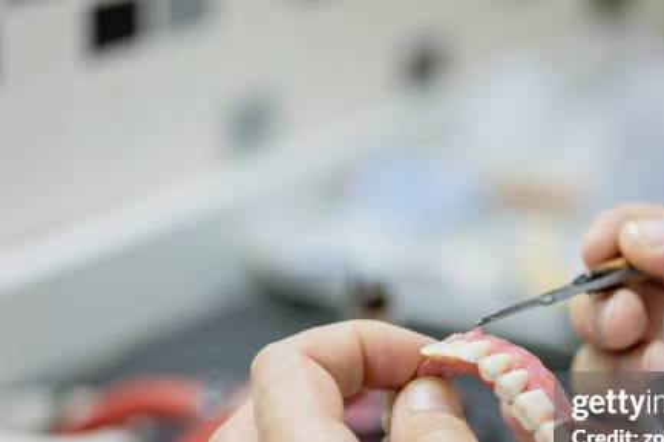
**Question:** What's the straight distance from point (221, 278) over to the denture located at (503, 379)? (in inches)
**Answer:** 16.5 inches

**Question:** what is distance of the denture to the camera
(in inches)
**Answer:** 26.1 inches

**Question:** Find which of point (373, 309) and the dental tool lies farther from the camera.
**Answer:** Point (373, 309)

**Question:** what's the real distance the dental tool located at (574, 287) to point (646, 250)
(in inches)
**Answer:** 1.2 inches

**Question:** is point (221, 278) nearer to camera compared to point (646, 250)
**Answer:** Nope

